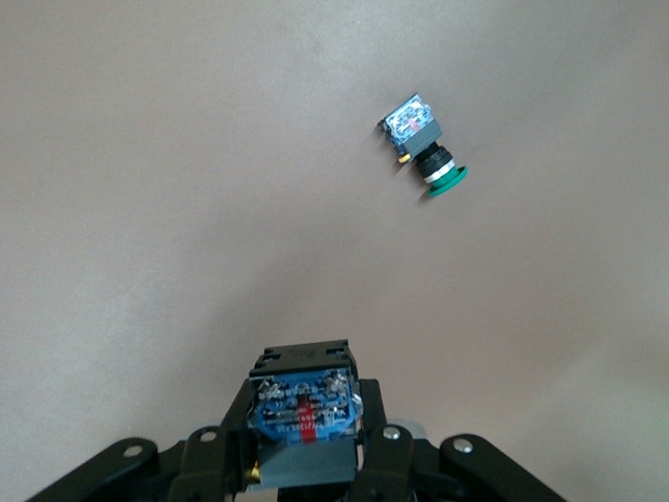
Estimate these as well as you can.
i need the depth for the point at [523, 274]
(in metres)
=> 0.387 m.
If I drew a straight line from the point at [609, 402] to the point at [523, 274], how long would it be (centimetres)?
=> 18.7 cm.
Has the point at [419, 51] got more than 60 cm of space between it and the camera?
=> No.
